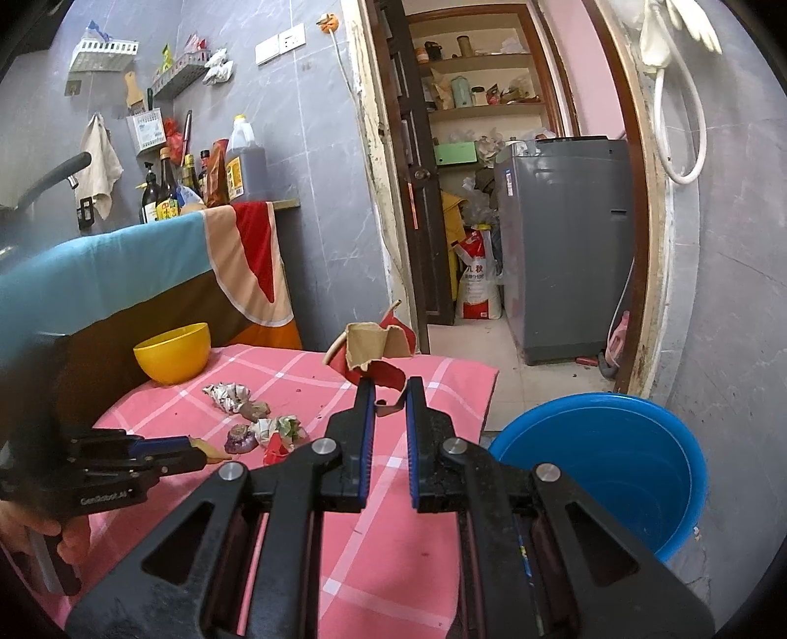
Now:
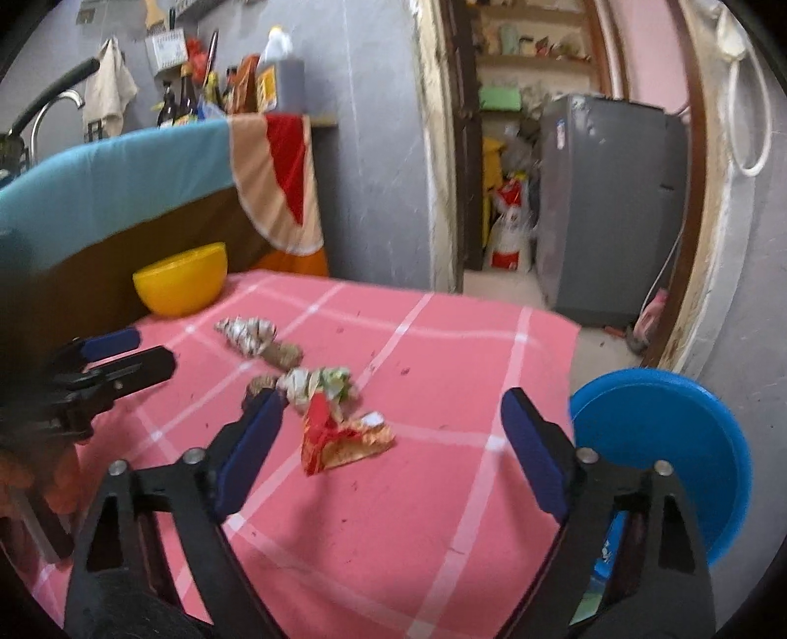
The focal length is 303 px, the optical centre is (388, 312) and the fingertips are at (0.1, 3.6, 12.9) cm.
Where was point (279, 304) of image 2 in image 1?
[253, 371]
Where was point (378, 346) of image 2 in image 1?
[326, 400]
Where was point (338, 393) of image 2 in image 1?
[289, 432]
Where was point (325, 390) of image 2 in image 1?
[280, 431]
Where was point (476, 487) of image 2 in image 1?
[374, 491]
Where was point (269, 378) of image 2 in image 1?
[243, 427]
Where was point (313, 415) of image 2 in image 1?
[270, 448]
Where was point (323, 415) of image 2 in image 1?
[276, 446]
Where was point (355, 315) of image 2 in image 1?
[311, 378]
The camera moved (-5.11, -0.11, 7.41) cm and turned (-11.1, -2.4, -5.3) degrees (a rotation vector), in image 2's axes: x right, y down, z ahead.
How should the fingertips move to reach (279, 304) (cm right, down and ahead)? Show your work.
Match in image 1: (253, 371)
Lens distortion: too large to triangulate
Depth by eye: about 32.9 cm
Right of the camera: about -12.4 cm
Down from the camera: about -1.0 cm
From the fingertips = (right, down, depth) - fingertips = (-12.4, -1.0, 32.9) - (0.1, 3.6, 12.9) = (-12.5, -4.6, 20.0) cm
Between the fingers? no
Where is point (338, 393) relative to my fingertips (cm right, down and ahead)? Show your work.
Match in image 1: (289, 432)
Lens distortion: too large to triangulate
Depth by eye: about 18.4 cm
Right of the camera: about -3.1 cm
Down from the camera: about 5.1 cm
From the fingertips = (right, down, depth) - fingertips = (-3.1, 5.1, 18.4) - (0.1, 3.6, 12.9) = (-3.2, 1.5, 5.5) cm
Between the fingers? no
